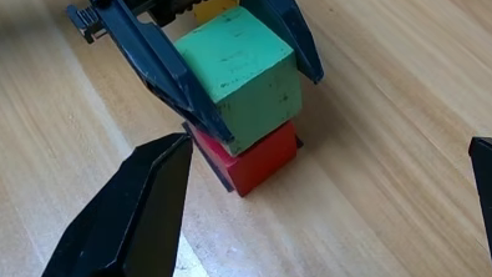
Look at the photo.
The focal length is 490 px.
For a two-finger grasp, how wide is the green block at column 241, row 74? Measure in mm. 39
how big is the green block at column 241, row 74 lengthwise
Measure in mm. 57
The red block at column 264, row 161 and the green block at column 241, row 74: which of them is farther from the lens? red block
